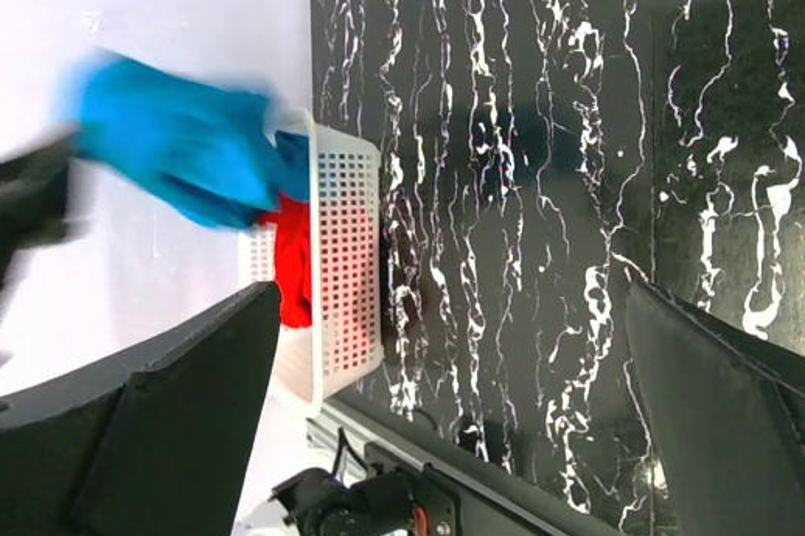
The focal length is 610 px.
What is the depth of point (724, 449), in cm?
9.7
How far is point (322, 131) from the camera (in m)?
0.67
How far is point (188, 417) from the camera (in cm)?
10.0
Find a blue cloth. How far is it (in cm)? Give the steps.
Pixel: (188, 139)
Endpoints: (70, 117), (308, 179)
Size in pixels = √((308 - 70)² + (179 - 117)²) = 246 px
Physical size ≈ 22.5 cm
Distance = focal length × physical size / size in pixels = 610 × 22.5 / 246 = 55.8 cm
